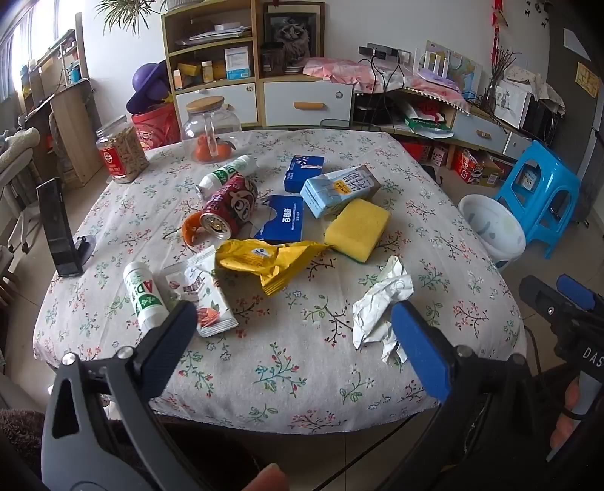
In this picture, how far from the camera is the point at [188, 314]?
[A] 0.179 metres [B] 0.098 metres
B
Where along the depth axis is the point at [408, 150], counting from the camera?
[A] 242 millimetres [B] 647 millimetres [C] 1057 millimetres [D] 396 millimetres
C
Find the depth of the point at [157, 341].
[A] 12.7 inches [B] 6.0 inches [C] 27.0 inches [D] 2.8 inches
D
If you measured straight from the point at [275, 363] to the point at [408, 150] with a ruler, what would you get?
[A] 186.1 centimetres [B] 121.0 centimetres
B
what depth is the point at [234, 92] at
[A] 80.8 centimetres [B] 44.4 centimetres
A
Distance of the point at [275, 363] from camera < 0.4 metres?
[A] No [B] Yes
B
